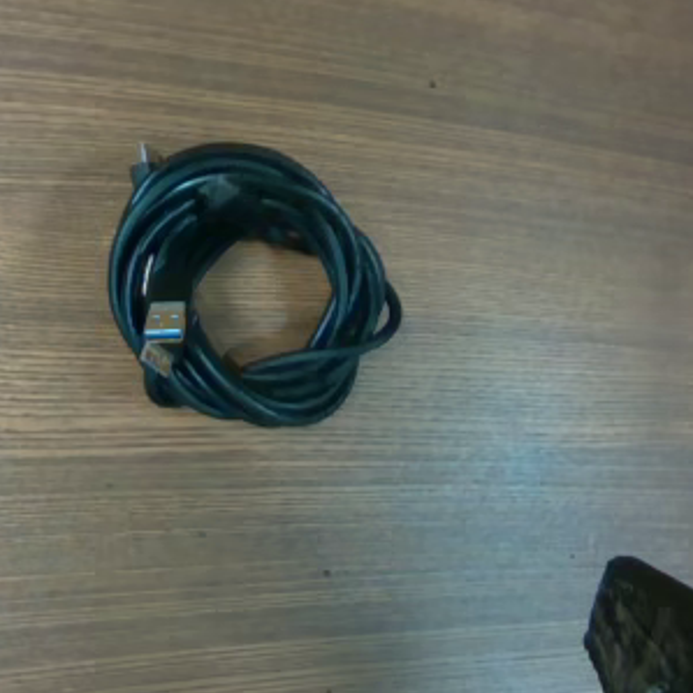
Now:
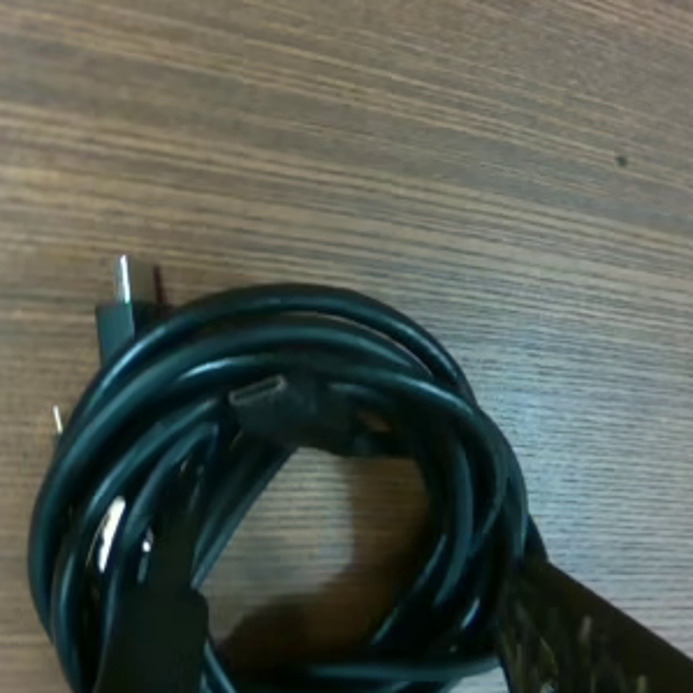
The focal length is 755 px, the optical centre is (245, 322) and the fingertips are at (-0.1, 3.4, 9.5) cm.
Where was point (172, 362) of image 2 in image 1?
[169, 180]
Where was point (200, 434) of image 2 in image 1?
[188, 220]
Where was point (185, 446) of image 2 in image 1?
[181, 226]
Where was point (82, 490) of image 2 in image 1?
[131, 250]
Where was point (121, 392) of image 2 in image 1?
[147, 195]
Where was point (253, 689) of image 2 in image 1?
[234, 369]
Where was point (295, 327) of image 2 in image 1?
[232, 160]
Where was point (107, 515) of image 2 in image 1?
[145, 263]
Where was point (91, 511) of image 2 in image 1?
[136, 260]
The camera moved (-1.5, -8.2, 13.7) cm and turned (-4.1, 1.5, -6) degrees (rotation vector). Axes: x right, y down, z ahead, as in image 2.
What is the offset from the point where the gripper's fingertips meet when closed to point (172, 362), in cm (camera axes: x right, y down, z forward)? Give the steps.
In image 1: (169, 180)
Lens distortion: small
Without the rotation = (169, 180) rotated by (4.1, -1.5, 6) degrees = (166, 114)
Disparity in y = 114 - 362 = -248 px
Pixels from centre = 114 - 322 = -208 px
Depth = (focal length * move down - pixels from centre * move ahead) / disparity = (755 * (-8.2) - (-208) * 13.7) / (-248) = (-6191 - (-2849.6)) / (-248) = -3341.4 / (-248) = 13.5 cm
Right of the camera = (x - centre x) * depth / focal length = (172 - 245) * 13.5 / 755 = -1.3 cm
Down from the camera = (y - centre y) * depth / focal length = (362 - 322) * 13.5 / 755 = 0.7 cm
Offset = (right, down, depth) - fingertips = (-1.3, 0.7, 13.5) - (-0.1, 3.4, 9.5) = (-1.2, -2.7, 4.0) cm
Would closing now pinch that exact spot? no
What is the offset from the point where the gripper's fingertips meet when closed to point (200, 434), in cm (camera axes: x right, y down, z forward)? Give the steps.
In image 1: (188, 220)
Lens distortion: small
Without the rotation = (188, 220) rotated by (4.1, -1.5, 6) degrees = (181, 158)
Disparity in y = 158 - 434 = -276 px
Pixels from centre = 158 - 322 = -164 px
Depth = (focal length * move down - pixels from centre * move ahead) / disparity = (755 * (-8.2) - (-164) * 13.7) / (-276) = (-6191 - (-2246.8)) / (-276) = -3944.2 / (-276) = 14.3 cm
Right of the camera = (x - centre x) * depth / focal length = (200 - 245) * 14.3 / 755 = -0.9 cm
Down from the camera = (y - centre y) * depth / focal length = (434 - 322) * 14.3 / 755 = 2.1 cm
Offset = (right, down, depth) - fingertips = (-0.9, 2.1, 14.3) - (-0.1, 3.4, 9.5) = (-0.8, -1.3, 4.8) cm
Would closing now pinch that exact spot? no
